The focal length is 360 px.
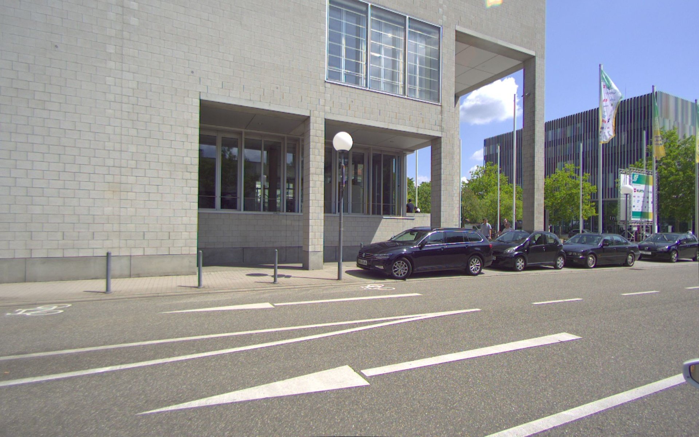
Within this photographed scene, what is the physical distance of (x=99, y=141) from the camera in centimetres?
901

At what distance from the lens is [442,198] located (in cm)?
1399

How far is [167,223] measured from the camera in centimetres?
972

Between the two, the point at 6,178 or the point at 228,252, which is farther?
the point at 228,252

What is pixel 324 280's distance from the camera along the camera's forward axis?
933 centimetres

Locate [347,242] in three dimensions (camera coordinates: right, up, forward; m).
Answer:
(-0.19, -0.87, 15.08)

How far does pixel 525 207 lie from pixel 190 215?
46.7 feet

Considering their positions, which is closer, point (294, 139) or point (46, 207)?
point (46, 207)

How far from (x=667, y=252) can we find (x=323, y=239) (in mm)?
17919

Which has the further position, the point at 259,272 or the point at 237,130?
the point at 237,130

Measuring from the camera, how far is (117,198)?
30.2 feet

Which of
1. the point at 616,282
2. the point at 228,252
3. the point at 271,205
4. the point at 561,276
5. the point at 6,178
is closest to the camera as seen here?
the point at 6,178

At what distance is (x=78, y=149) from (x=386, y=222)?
11.0 meters

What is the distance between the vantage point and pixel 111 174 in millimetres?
9130

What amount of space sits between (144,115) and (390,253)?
7553 millimetres

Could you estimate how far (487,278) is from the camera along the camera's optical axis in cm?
1033

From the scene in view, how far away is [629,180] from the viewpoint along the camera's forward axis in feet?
77.4

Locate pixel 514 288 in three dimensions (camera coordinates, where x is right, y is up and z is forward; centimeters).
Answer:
(379, -151, 836)

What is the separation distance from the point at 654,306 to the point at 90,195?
12.6 m

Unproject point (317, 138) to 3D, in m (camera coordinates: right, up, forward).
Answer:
(-1.13, 2.58, 11.66)

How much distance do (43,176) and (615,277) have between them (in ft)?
51.7

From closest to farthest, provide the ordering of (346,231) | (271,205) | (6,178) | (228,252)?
(6,178) < (228,252) < (346,231) < (271,205)

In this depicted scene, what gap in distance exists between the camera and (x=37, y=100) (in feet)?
27.8
